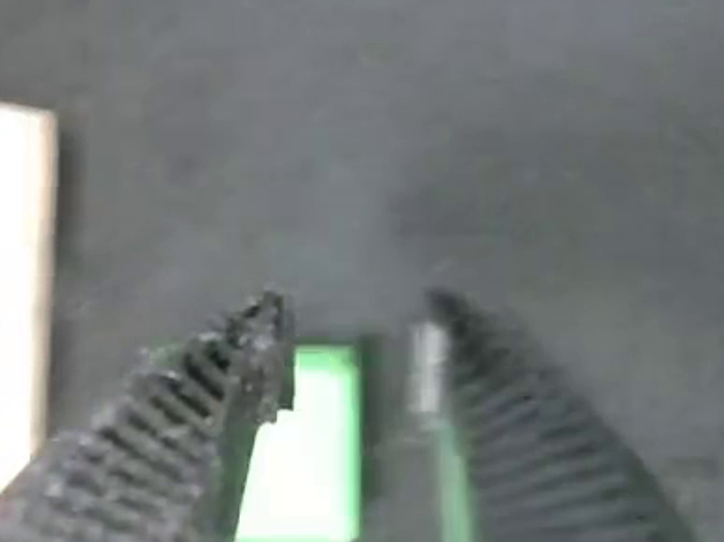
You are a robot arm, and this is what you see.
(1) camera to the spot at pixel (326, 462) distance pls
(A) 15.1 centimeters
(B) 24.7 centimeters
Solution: (A)
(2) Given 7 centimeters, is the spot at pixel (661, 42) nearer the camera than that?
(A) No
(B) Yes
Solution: (A)
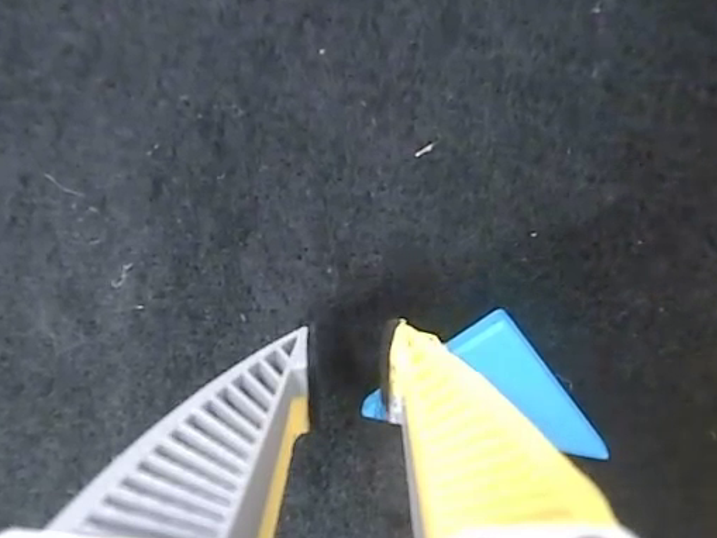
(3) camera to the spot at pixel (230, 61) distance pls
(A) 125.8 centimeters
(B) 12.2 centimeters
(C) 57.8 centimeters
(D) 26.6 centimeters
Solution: (B)
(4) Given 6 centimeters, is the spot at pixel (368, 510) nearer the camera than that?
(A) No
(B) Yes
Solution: (A)
